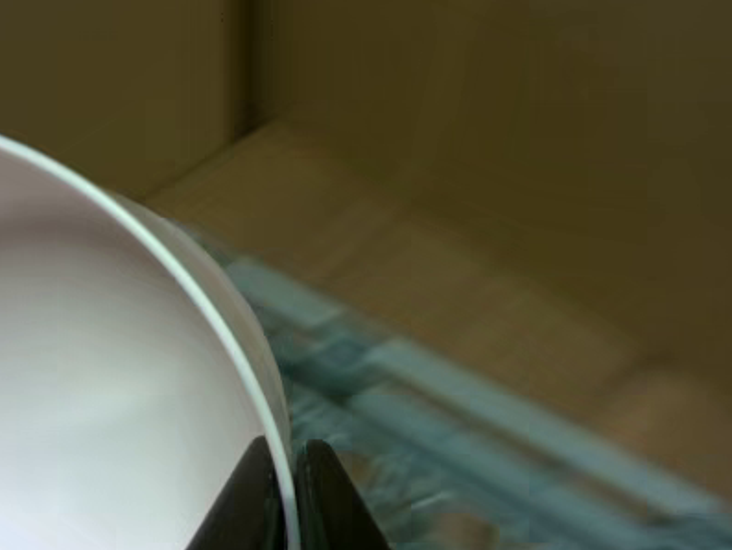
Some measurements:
Input: What's the as-the-crow-flies distance from the surface at 694,17 to the surface at 290,76?
Output: approx. 30.6 centimeters
Input: What is the distance between the camera and the surface at 290,76?
Output: approx. 51.6 centimeters
Input: distance camera the surface at 694,17
Output: approx. 32.2 centimeters
Input: If you measured from the camera, would the surface at 2,528 or the surface at 578,357 be closer?
Output: the surface at 2,528
